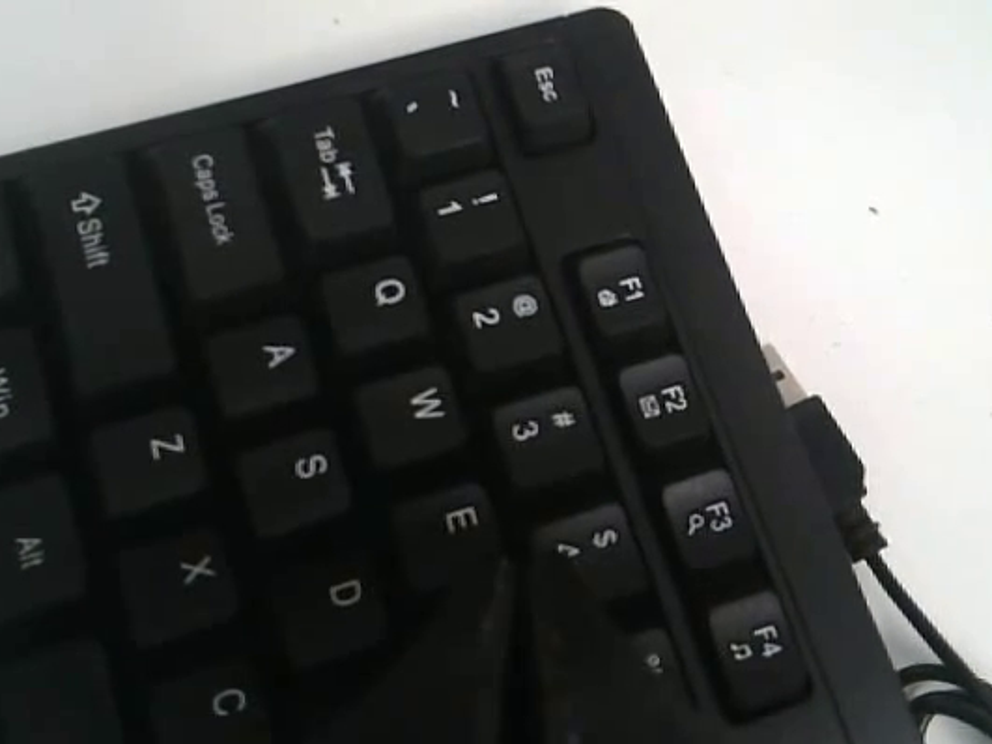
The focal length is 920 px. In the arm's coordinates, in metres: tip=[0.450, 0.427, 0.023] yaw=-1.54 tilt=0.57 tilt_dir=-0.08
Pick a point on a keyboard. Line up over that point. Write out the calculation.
Keyboard: at (273, 356)
Where the gripper would land: (509, 664)
Gap right in the image ~ -0.037 m
Gap up in the image ~ 0.045 m
Image right, in the arm's axes = (cos(yaw), sin(yaw)) = (cos(-1.54), sin(-1.54)) = (0.031, -1.000)
Image up, in the arm's axes = (-sin(yaw), cos(yaw)) = (1.000, 0.031)
Move = gap right * image right + gap up * image up = -0.037 * (0.031, -1.000) + 0.045 * (1.000, 0.031) = (0.044, 0.038) m
Goal = tip + move = (0.450, 0.427) + (0.044, 0.038) = (0.494, 0.465) m
Distance to move = sqrt(0.044**2 + 0.038**2) = 0.058 m
Lined up before moving (within 0.02 m)? 0.058 >= 0.02, so no
